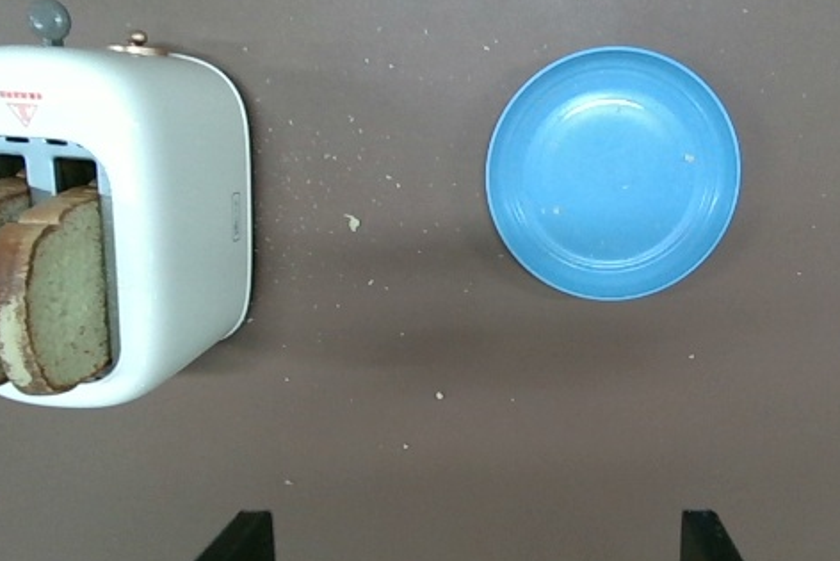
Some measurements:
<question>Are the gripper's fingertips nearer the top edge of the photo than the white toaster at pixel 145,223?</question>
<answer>no</answer>
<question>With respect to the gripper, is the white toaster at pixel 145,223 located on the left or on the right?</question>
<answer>left</answer>
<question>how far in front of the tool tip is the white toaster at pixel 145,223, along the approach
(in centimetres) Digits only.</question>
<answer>25.2</answer>
